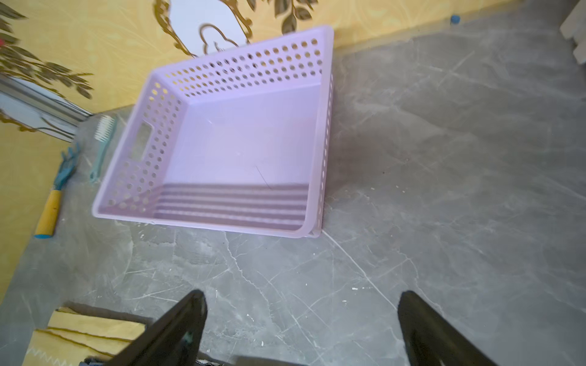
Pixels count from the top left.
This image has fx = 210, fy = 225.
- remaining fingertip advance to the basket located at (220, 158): 28.0 cm
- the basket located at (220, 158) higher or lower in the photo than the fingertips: Higher
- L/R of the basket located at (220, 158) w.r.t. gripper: Left
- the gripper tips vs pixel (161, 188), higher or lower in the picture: Lower
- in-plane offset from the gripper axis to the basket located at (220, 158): 13.9 cm left; 3.6 cm down
